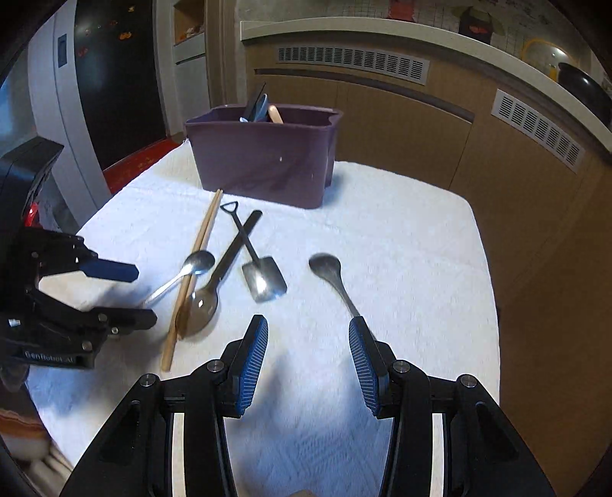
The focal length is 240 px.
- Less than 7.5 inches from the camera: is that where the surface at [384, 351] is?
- yes
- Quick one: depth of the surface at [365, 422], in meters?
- 0.13 meters
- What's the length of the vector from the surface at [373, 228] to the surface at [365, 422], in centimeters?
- 20 centimeters
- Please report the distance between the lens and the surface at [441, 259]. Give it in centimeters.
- 23 centimeters
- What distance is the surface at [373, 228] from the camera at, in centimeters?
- 26 centimeters
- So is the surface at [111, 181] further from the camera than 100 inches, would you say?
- no
